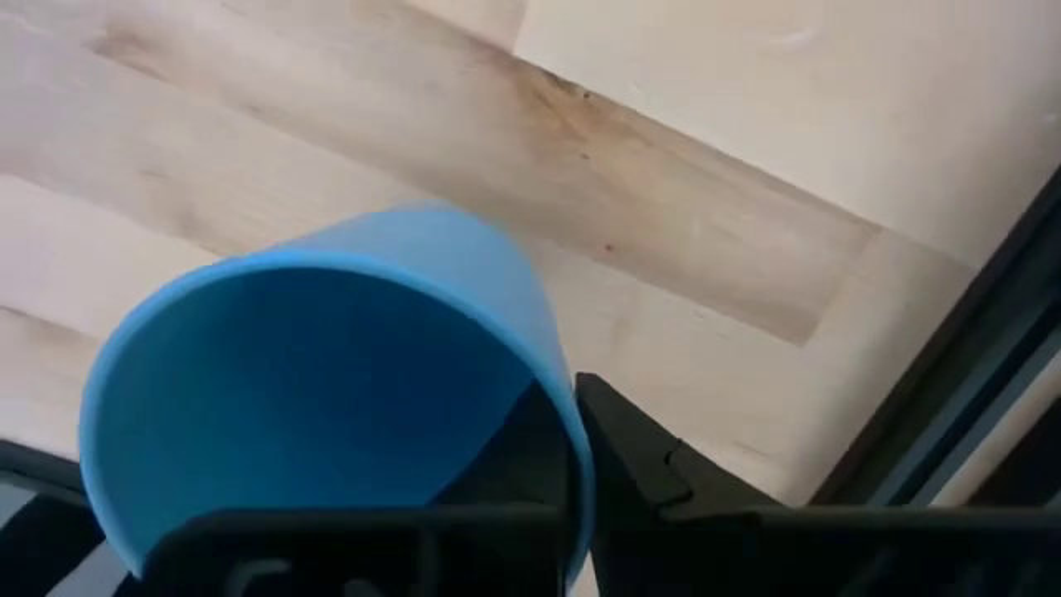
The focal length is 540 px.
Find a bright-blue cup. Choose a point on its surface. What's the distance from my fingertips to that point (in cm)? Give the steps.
Where the fingertips would meet: pixel (579, 392), depth ≈ 10.9 cm
Bright-blue cup: pixel (310, 378), depth ≈ 13.5 cm
Ahead = object depth - fingertip depth = 13.5 - 10.9 = 2.6 cm
Right of the fingertips ≈ -6.5 cm
Down from the fingertips ≈ 0.1 cm
Total distance = sqrt(ahead^2 + right^2 + down^2) = sqrt(2.6^2 + (-6.5)^2 + 0.1^2) = 7.0 cm
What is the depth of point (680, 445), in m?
0.07
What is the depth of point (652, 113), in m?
0.16
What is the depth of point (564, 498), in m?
0.06
